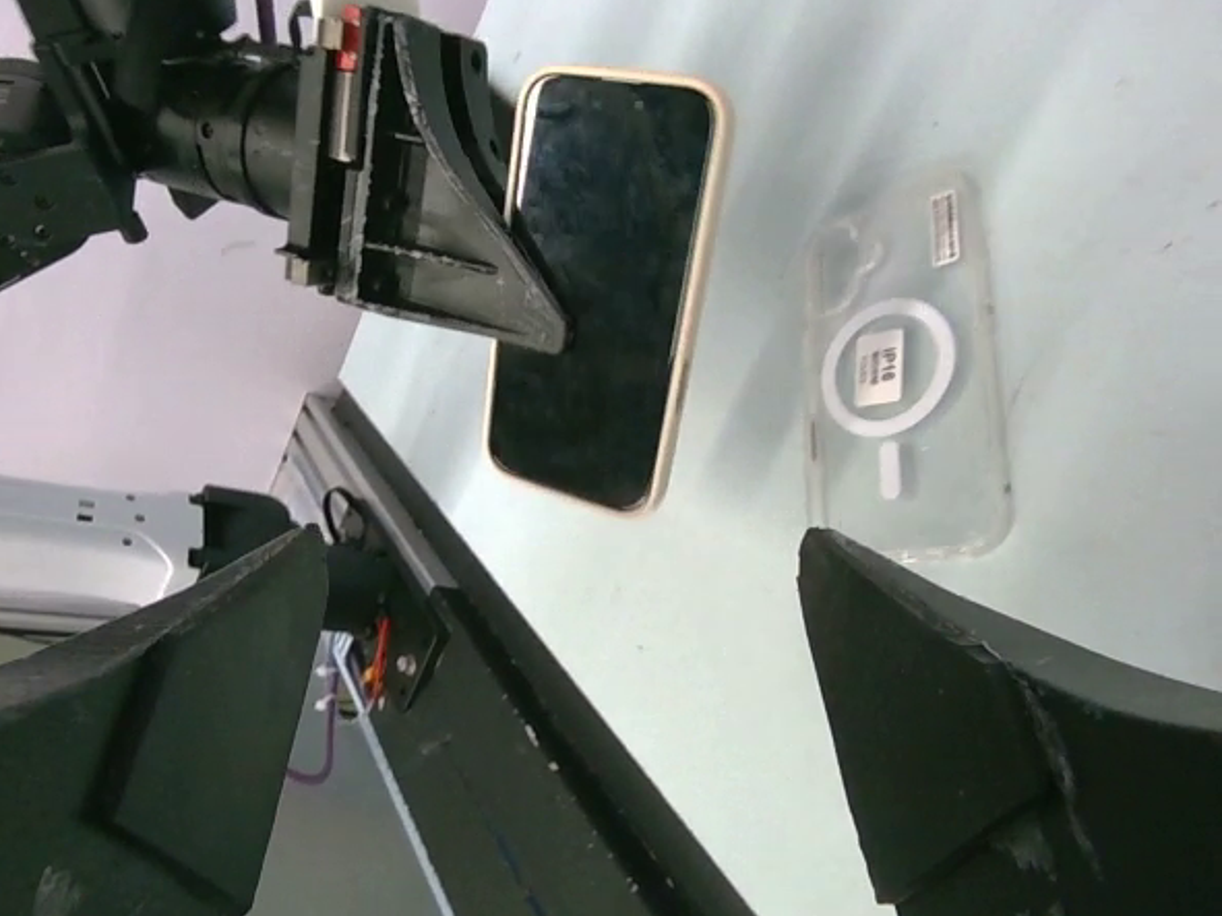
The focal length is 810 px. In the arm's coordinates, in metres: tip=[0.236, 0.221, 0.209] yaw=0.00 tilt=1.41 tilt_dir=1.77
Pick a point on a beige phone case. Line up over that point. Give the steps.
Beige phone case: at (714, 182)
Where the gripper would land: (1022, 658)
Offset right in the image ≈ -0.011 m
Offset up in the image ≈ 0.135 m
Image right, in the arm's axes = (cos(yaw), sin(yaw)) = (cos(0.00), sin(0.00)) = (1.000, 0.000)
Image up, in the arm's axes = (-sin(yaw), cos(yaw)) = (0.000, 1.000)
Move = offset right · image right + offset up · image up = -0.011 · (1.000, 0.000) + 0.135 · (0.000, 1.000) = (-0.011, 0.135) m
New position = tip + move = (0.236, 0.221) + (-0.011, 0.135) = (0.225, 0.356) m
Distance to move = √((-0.011)² + 0.135²) = 0.135 m
Lined up already (within 0.02 m)? 0.135 ≥ 0.02, so no
